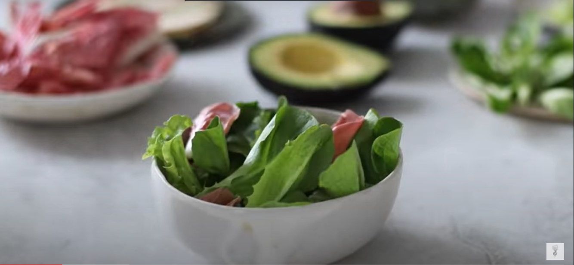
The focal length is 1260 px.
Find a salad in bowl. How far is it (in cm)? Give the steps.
Position in the image: (274, 154)
Endpoints: (143, 156), (398, 152)
Apparent size = √((398 - 143)² + (156 - 152)²) = 255 px
Actual size ≈ 13.4 cm
Distance = focal length · actual size / apparent size = 1260 · 13.4 / 255 = 66.2 cm
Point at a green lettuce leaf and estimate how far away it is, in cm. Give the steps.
Position in the image: (267, 147)
Endpoints: (203, 192), (303, 110)
Apparent size = √((303 - 203)² + (192 - 110)²) = 129 px
Actual size ≈ 6.8 cm
Distance = focal length · actual size / apparent size = 1260 · 6.8 / 129 = 66.4 cm
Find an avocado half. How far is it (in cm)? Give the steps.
Position in the image: (316, 67)
Endpoints: (249, 63), (387, 73)
Apparent size = √((387 - 249)² + (73 - 63)²) = 138 px
Actual size ≈ 10.2 cm
Distance = focal length · actual size / apparent size = 1260 · 10.2 / 138 = 93.1 cm
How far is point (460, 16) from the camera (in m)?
1.189
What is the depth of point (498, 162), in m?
0.830
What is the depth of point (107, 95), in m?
0.852
